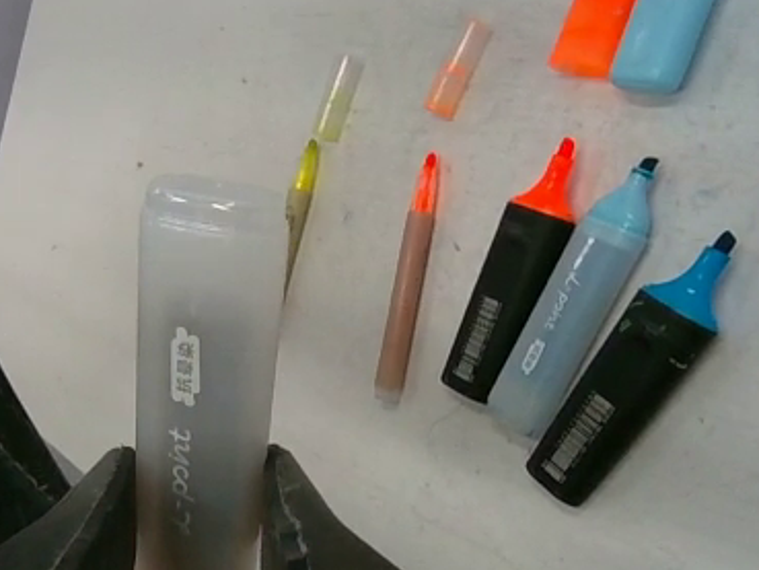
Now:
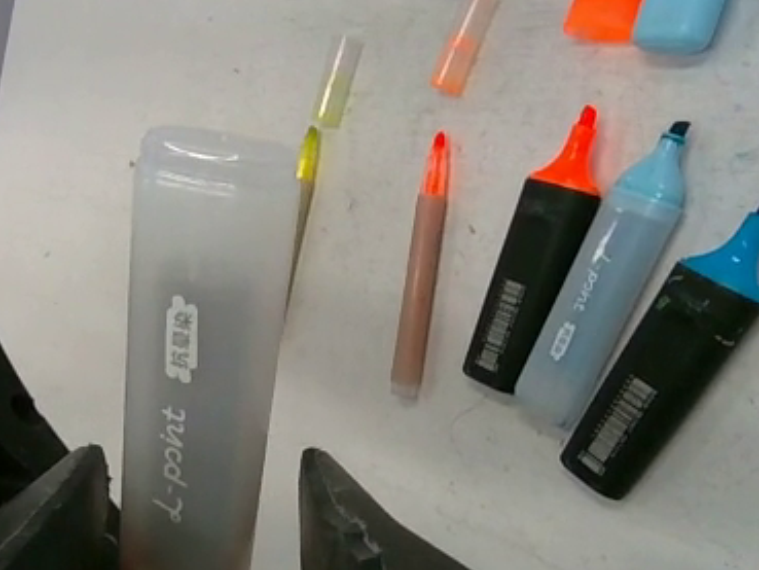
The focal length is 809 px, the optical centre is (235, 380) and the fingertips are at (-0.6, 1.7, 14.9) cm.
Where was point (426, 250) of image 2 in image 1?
[413, 263]
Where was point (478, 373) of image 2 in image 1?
[455, 382]
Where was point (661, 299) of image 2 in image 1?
[623, 322]
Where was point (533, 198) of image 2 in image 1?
[513, 221]
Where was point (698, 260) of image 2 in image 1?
[658, 288]
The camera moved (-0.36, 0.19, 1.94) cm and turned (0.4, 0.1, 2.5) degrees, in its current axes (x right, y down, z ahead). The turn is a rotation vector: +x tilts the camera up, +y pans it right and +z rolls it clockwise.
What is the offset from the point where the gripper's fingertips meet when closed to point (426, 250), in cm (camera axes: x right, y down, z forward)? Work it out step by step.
In image 1: (413, 263)
Lens distortion: small
Corrected for the turn = (413, 263) rotated by (-0.4, -0.1, -2.5) degrees = (406, 261)
Parallax in x = 406 - 426 = -20 px
Pixels from centre = 406 - 235 = 171 px
Depth = (focal length * move right - pixels from centre * move ahead) / parallax = (809 * (-0.36) - 171 * 1.94) / (-20) = (-291.24 - 331.74) / (-20) = -622.98 / (-20) = 31.1 cm
Right of the camera = (x - centre x) * depth / focal length = (426 - 235) * 31.1 / 809 = 7.3 cm
Down from the camera = (y - centre y) * depth / focal length = (250 - 380) * 31.1 / 809 = -5.0 cm
From the fingertips = (right, down, depth) - fingertips = (7.3, -5.0, 31.1) - (-0.6, 1.7, 14.9) = (7.9, -6.7, 16.2) cm
If I closed now, would that point be between the fingertips? no
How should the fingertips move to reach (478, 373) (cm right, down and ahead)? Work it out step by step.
In image 1: (455, 382)
Lens distortion: small
Corrected for the turn = (455, 382) rotated by (-0.4, -0.1, -2.5) degrees = (453, 378)
Parallax in x = 453 - 478 = -25 px
Pixels from centre = 453 - 235 = 218 px
Depth = (focal length * move right - pixels from centre * move ahead) / parallax = (809 * (-0.36) - 218 * 1.94) / (-25) = (-291.24 - 422.92) / (-25) = -714.16 / (-25) = 28.6 cm
Right of the camera = (x - centre x) * depth / focal length = (478 - 235) * 28.6 / 809 = 8.6 cm
Down from the camera = (y - centre y) * depth / focal length = (373 - 380) * 28.6 / 809 = -0.2 cm
From the fingertips = (right, down, depth) - fingertips = (8.6, -0.2, 28.6) - (-0.6, 1.7, 14.9) = (9.2, -1.9, 13.7) cm
If I closed now, would that point be between the fingertips? no
